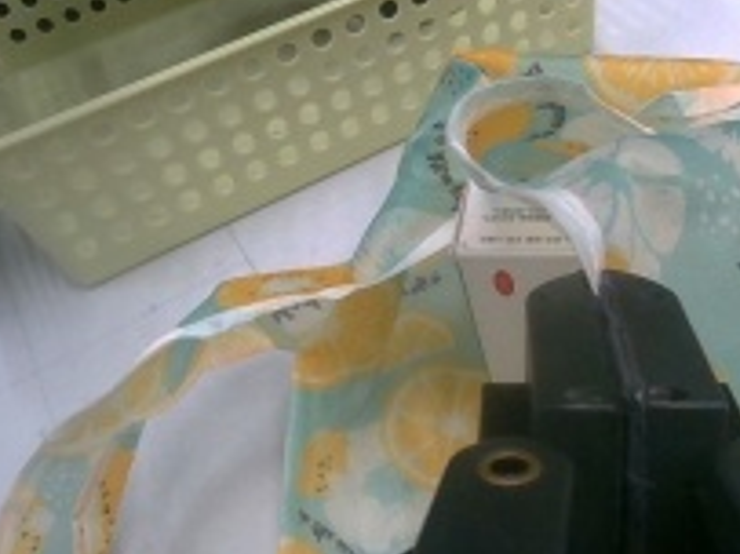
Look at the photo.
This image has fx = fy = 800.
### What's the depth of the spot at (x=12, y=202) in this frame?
approx. 32.5 centimetres

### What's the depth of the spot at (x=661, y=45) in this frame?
approx. 39.2 centimetres

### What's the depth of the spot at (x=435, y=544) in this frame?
approx. 6.2 centimetres

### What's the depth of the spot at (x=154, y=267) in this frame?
approx. 36.8 centimetres

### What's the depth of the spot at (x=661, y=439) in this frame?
approx. 7.6 centimetres

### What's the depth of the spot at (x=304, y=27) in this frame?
approx. 31.8 centimetres

